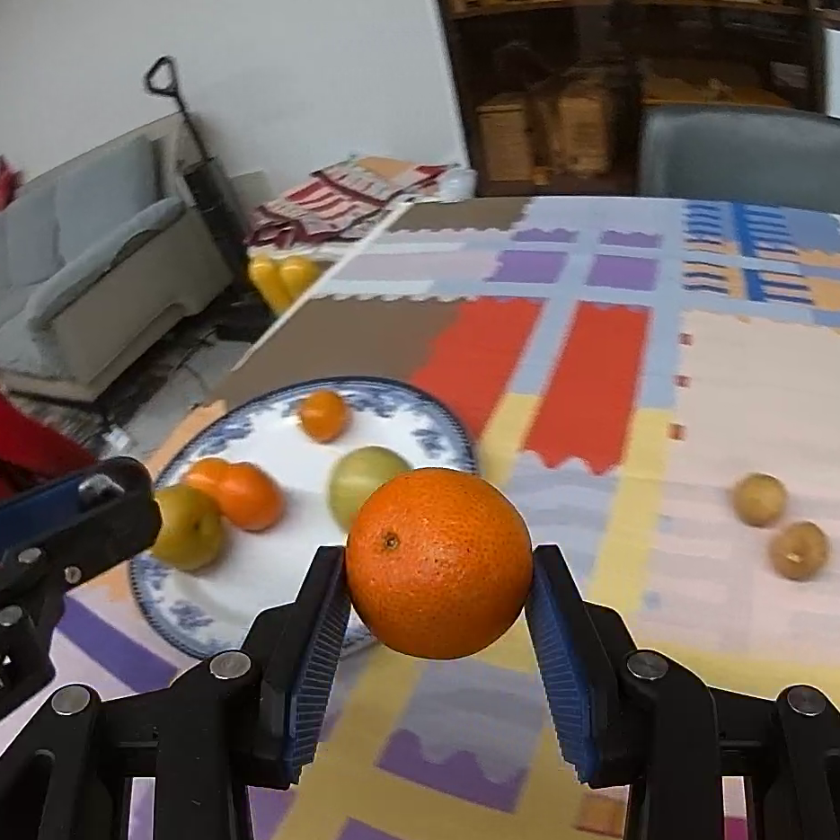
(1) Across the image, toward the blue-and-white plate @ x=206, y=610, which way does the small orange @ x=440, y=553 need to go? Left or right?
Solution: Left.
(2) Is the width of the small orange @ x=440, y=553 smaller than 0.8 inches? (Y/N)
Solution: N.
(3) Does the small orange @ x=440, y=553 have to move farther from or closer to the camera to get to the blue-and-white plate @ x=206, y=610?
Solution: Farther.
